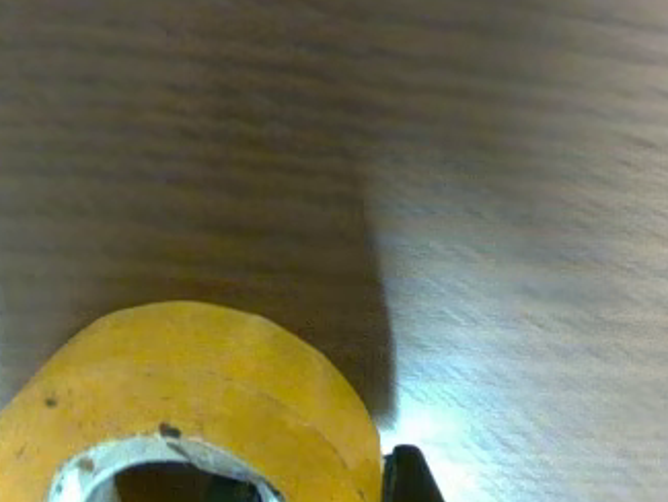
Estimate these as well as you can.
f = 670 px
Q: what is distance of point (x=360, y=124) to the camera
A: Approximately 9.2 cm
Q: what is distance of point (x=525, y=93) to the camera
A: Approximately 9.3 cm
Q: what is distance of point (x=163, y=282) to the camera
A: Approximately 9.5 cm
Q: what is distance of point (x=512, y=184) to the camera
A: Approximately 9.7 cm
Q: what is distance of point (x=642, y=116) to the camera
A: Approximately 9.6 cm
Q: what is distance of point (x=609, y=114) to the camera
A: Approximately 9.5 cm
